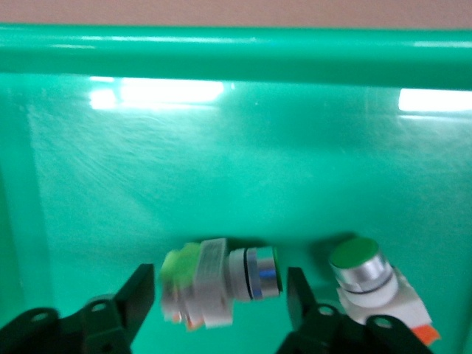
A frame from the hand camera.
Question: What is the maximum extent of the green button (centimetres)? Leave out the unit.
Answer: 2.5

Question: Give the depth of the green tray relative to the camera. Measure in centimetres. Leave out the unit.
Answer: 15.4

